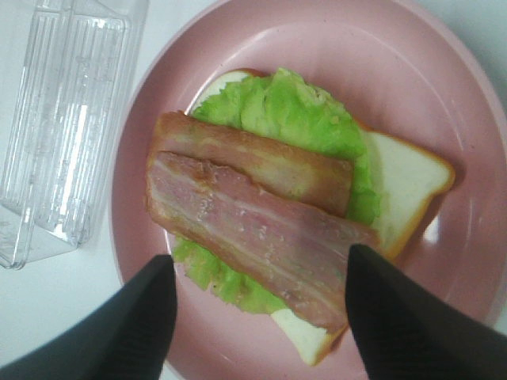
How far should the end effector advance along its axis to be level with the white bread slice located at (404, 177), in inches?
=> About 2.0 inches.
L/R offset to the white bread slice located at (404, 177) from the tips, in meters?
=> 0.063 meters right.
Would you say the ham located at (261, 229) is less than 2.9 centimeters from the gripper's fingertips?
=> No.
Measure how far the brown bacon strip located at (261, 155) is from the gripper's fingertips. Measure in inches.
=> About 3.2 inches.
